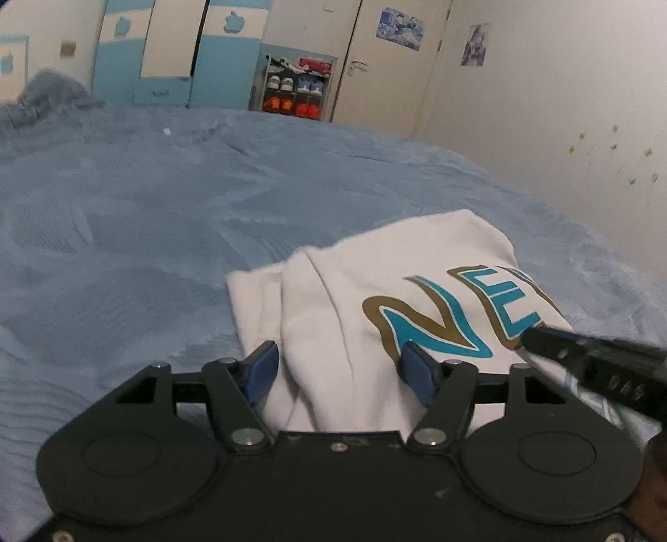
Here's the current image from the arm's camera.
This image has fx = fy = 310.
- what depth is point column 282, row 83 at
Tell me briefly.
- 196.7 cm from the camera.
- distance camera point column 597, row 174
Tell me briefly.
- About 108.0 cm.
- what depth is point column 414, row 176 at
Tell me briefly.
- Around 62.5 cm.
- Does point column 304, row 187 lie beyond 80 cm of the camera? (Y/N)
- N
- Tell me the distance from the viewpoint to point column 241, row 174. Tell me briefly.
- Depth: 43.3 cm.
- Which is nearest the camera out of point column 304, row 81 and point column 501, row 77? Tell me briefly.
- I'd say point column 501, row 77.
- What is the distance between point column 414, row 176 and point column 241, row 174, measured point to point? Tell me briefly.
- The distance is about 36.3 cm.
